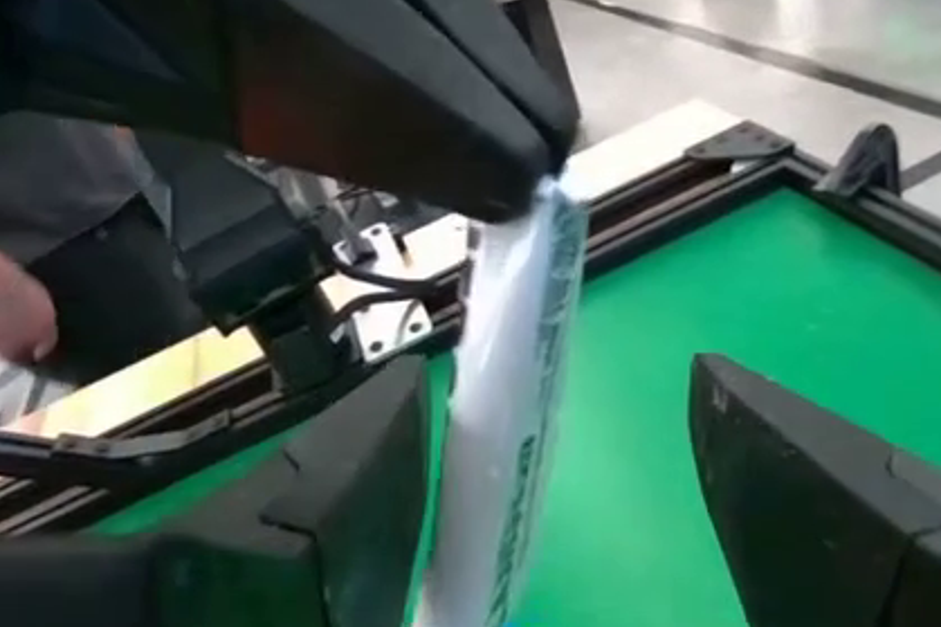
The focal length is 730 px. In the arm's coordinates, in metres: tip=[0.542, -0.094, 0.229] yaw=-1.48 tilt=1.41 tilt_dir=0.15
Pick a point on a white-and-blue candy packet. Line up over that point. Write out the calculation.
White-and-blue candy packet: pixel (513, 407)
Where the gripper would land: (561, 391)
Error right in the image ~ -0.004 m
Error up in the image ~ -0.018 m
Image right, in the arm's axes = (cos(yaw), sin(yaw)) = (cos(-1.48), sin(-1.48)) = (0.091, -0.996)
Image up, in the arm's axes = (-sin(yaw), cos(yaw)) = (0.996, 0.091)
Move = error right * image right + error up * image up = -0.004 * (0.091, -0.996) + (-0.018) * (0.996, 0.091) = (-0.018, 0.002) m
Target = tip + move = (0.542, -0.094) + (-0.018, 0.002) = (0.524, -0.092) m
Length of the move = sqrt((-0.018)**2 + 0.002**2) = 0.018 m
Lined up before the move (within 0.02 m)? 0.018 < 0.02, so yes
